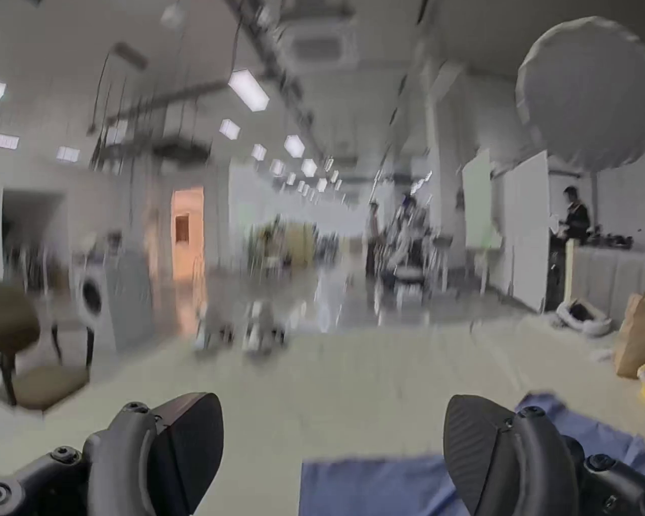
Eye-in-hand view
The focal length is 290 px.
What distance is the spot at pixel <105, 362> from the camera at (meters)?

Approx. 1.78 metres

What depth does the camera see the spot at pixel <133, 192> at (meters)?

Approx. 6.64 metres

Which of the shirt at <377, 511> and the spot at pixel <180, 98> is the camera farther from?

The spot at pixel <180, 98>

Give me the range from the camera to the spot at pixel <308, 37>. [meters]

Approx. 2.77 metres

How far are the shirt at <377, 511> and the spot at pixel <474, 180> from each other (meters)?

Approx. 4.90 metres

At what distance from the camera does the spot at pixel <295, 153> appear (meters)?

Approx. 7.71 metres

I'm checking: the spot at pixel <474, 180> further than 8 metres from the camera? True or false?

False

